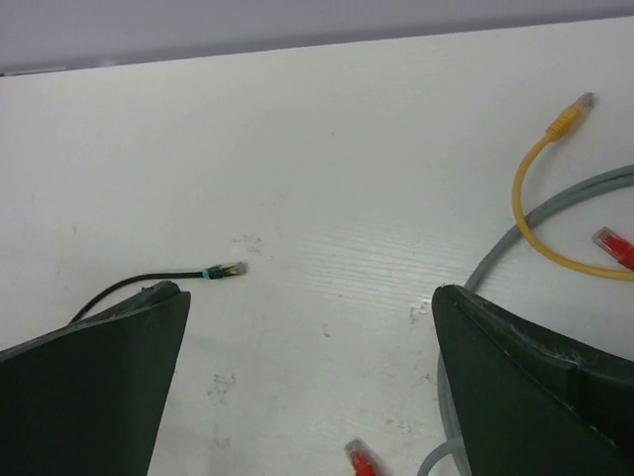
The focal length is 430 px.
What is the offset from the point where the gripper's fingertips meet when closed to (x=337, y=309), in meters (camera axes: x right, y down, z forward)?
(0.021, 0.046, 0.235)

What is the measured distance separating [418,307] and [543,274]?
0.096 metres

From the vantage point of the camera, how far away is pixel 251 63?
0.470 meters

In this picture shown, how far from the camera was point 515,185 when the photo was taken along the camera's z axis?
0.331m

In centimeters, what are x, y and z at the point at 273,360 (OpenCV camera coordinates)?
(-4.0, 11.5, 40.5)

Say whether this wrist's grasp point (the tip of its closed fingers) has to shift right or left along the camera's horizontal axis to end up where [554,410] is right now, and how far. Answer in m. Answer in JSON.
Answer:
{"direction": "right", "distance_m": 0.046}

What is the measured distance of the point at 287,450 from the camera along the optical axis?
1.265 ft

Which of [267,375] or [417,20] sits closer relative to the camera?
[417,20]

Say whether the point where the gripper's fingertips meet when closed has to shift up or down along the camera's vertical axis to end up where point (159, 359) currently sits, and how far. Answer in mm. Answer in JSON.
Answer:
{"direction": "down", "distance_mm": 18}

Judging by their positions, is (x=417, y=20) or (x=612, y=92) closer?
(x=612, y=92)

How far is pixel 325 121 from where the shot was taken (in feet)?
1.369

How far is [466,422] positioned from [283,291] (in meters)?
0.300

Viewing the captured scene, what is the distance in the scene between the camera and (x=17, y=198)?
63.7cm

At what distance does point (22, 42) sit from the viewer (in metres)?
0.568

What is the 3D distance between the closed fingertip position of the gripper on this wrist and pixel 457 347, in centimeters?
5.2

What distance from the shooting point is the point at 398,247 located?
367 mm

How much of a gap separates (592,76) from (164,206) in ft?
1.413

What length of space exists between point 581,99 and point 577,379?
31.9 cm

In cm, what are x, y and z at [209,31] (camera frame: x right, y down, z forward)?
(-11.4, -21.9, 45.4)

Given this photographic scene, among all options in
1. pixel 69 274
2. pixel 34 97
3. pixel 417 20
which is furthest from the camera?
pixel 34 97

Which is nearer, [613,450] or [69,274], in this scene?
[613,450]

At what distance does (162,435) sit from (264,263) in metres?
0.216

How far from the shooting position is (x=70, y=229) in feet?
1.866

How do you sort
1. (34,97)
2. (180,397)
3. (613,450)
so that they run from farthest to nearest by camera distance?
(34,97), (180,397), (613,450)

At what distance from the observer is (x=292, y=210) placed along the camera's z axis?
1.376ft

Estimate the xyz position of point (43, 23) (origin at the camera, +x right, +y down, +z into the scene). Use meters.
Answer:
(-0.324, -0.253, 0.502)

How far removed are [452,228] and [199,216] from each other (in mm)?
268
